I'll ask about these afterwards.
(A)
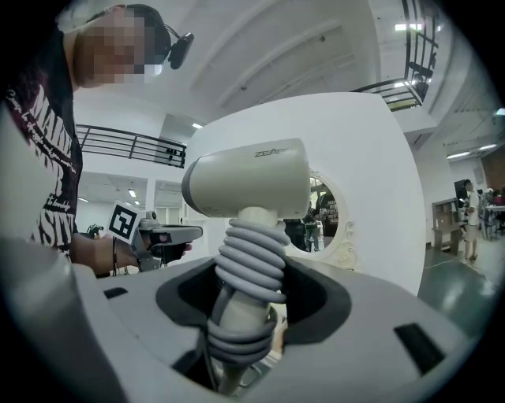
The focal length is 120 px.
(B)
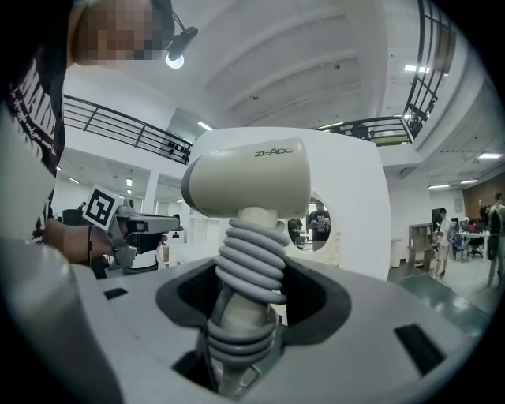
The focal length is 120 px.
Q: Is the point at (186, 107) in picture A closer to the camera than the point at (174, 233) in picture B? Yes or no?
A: no
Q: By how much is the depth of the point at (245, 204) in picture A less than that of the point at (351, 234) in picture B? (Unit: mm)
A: 758
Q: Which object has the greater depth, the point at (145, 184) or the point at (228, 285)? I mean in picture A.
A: point at (145, 184)
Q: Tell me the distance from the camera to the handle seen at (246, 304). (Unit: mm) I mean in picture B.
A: 71
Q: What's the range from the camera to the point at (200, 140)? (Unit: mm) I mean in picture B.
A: 3003
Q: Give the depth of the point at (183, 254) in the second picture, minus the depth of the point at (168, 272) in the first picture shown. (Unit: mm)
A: 1396
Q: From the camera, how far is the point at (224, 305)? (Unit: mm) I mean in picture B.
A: 73
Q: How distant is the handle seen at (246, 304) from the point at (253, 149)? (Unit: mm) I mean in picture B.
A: 124
